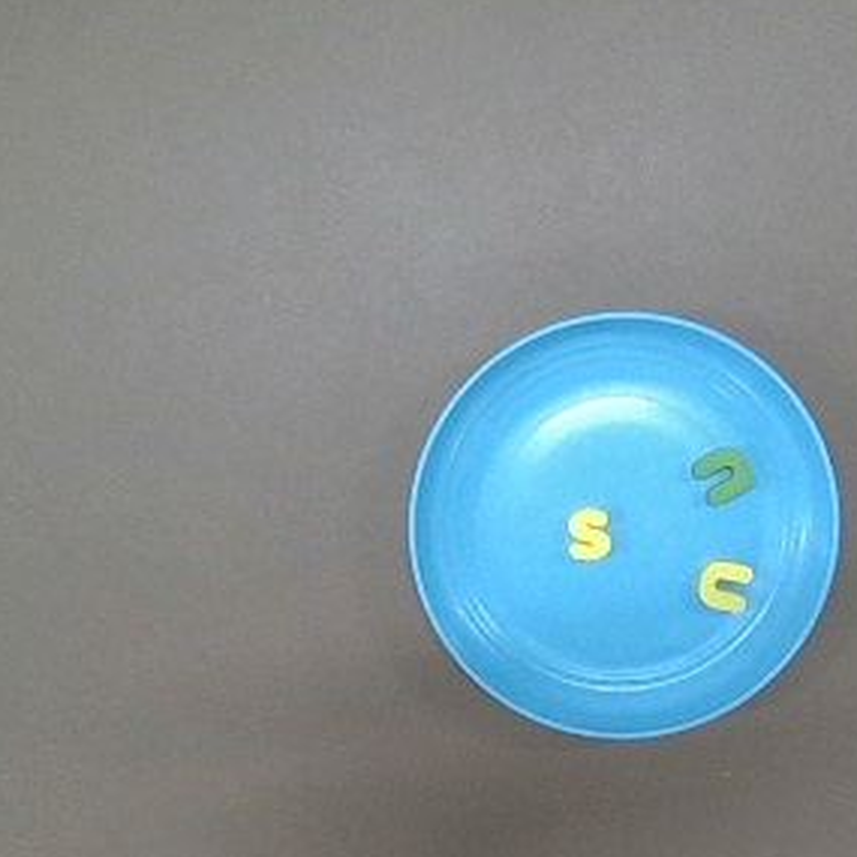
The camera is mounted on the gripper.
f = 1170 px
> Can you tell whether the blue plate located at (623, 515) is broader than 8.4 centimetres? True or false?
true
> What's the distance to the blue plate located at (623, 515) from the camera position (cm)? Number only.
55.1
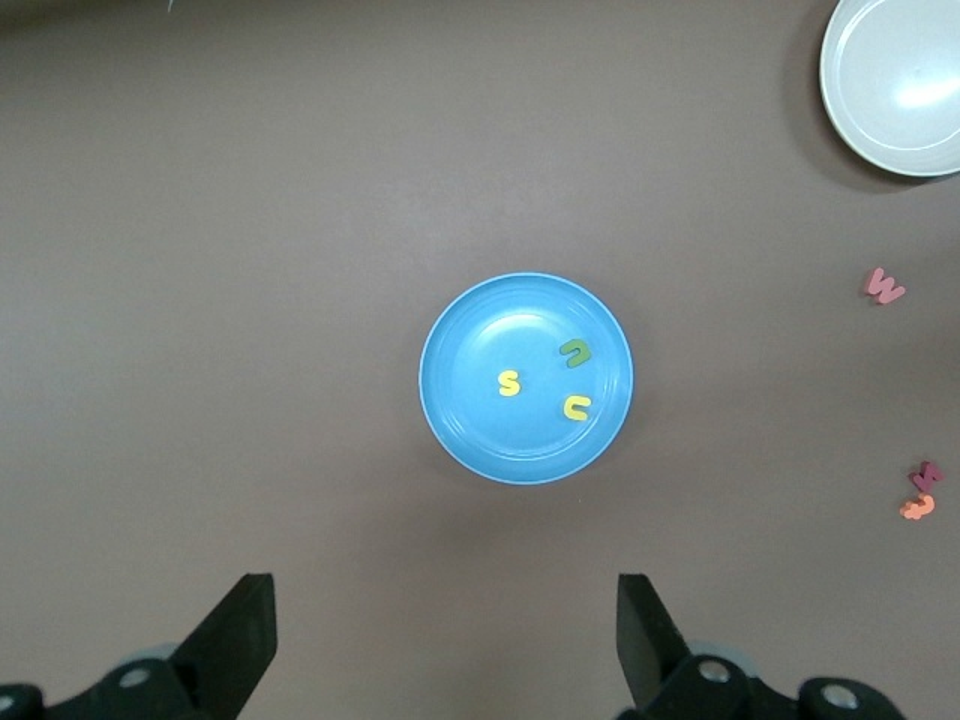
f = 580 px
> What's the distance to the blue plate located at (525, 363) from the camera position (cm)? Number only.
55.1
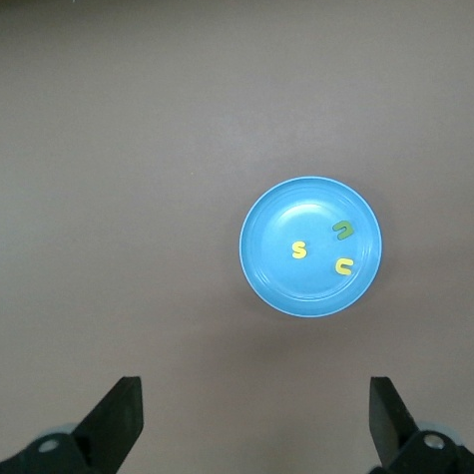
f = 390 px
> What's the distance to the blue plate located at (310, 248) from the camera position (cm)? Number only.
55.3
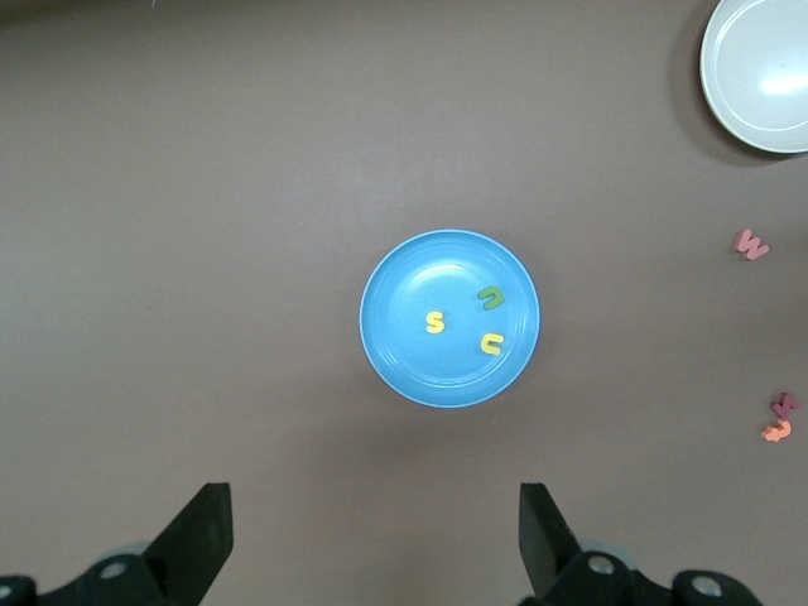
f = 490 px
> What's the distance to the cream-white plate located at (755, 38) from the camera position (cm)? Number only.
51.9
